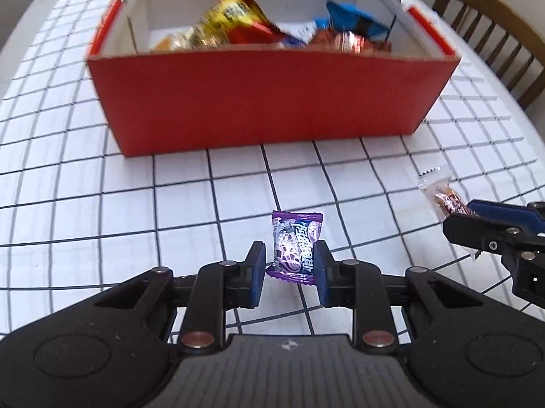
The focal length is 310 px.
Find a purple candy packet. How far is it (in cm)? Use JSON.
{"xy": [297, 232], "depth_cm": 15.8}
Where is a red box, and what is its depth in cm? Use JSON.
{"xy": [240, 95], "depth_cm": 20.6}
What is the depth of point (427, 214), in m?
0.258
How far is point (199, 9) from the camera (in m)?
0.333
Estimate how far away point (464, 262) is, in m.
0.237
